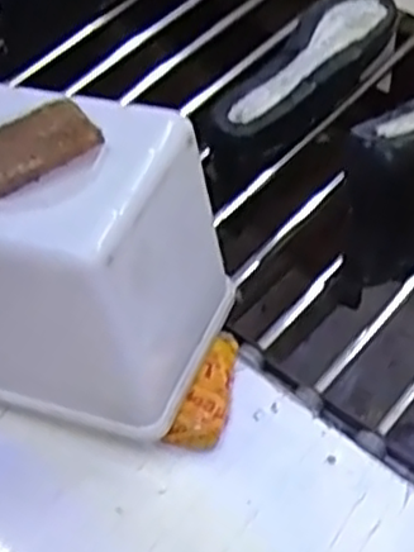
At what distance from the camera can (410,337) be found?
791 millimetres

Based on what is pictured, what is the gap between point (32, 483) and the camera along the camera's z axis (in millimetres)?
531

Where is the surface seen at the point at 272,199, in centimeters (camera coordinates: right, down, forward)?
(6.2, -7.1, 75.4)

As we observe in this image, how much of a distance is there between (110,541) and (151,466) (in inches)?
2.17

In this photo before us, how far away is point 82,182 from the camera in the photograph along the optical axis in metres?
0.441

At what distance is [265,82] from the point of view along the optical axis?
730 millimetres

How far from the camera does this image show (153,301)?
0.470 metres

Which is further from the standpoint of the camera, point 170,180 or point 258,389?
point 258,389

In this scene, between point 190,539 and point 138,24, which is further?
point 138,24

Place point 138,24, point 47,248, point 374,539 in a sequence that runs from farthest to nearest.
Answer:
point 138,24 → point 374,539 → point 47,248

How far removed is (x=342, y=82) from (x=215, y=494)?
432mm

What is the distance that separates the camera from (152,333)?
483 millimetres

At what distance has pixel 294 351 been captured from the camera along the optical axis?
2.071 ft

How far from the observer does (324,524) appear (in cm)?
48.8

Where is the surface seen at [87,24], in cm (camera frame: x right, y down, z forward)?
(-12.7, -26.9, 90.8)

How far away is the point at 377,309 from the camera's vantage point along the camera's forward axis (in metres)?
0.647

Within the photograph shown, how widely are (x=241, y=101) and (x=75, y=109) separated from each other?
276mm

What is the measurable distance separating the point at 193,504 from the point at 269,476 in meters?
0.053

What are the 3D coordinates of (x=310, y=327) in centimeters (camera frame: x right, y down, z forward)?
(8.4, 4.2, 64.2)

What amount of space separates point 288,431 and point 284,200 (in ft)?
0.949

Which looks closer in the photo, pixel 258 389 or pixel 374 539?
pixel 374 539

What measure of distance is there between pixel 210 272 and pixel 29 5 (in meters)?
0.468

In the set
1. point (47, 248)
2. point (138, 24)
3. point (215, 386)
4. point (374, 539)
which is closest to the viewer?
point (47, 248)
